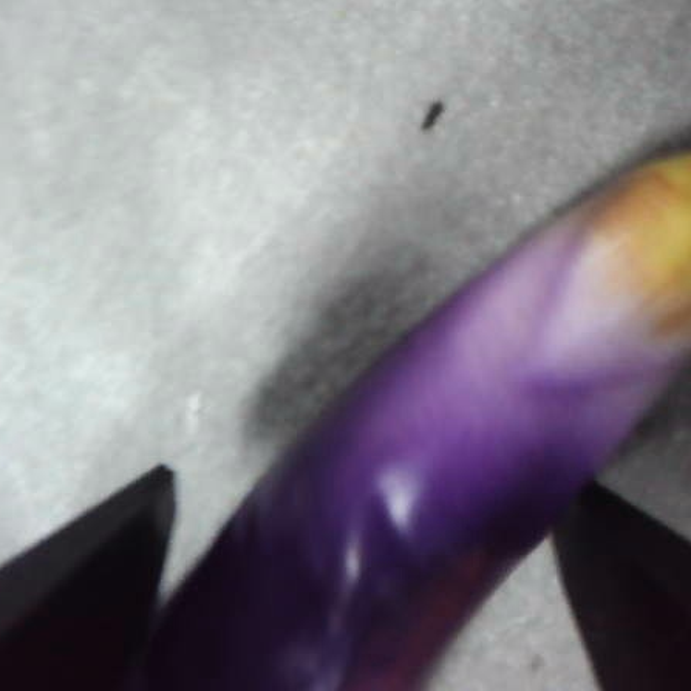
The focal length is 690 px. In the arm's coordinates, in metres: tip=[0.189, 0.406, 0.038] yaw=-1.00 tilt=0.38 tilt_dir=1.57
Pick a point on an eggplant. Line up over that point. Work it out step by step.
Eggplant: pixel (472, 459)
Where the gripper would land: (364, 485)
Gap right in the picture ≈ 0.023 m
Gap up in the picture ≈ 0.019 m
Picture right, in the arm's axes = (cos(yaw), sin(yaw)) = (cos(-1.00), sin(-1.00)) = (0.540, -0.841)
Picture up, in the arm's axes = (-sin(yaw), cos(yaw)) = (0.841, 0.540)
Move = gap right * picture right + gap up * picture up = 0.023 * (0.540, -0.841) + 0.019 * (0.841, 0.540) = (0.028, -0.009) m
New position = tip + move = (0.189, 0.406) + (0.028, -0.009) = (0.217, 0.397) m
Length of the move = sqrt(0.028^2 + (-0.009)^2) = 0.029 m
Lined up before moving (within 0.02 m)? 0.029 >= 0.02, so no
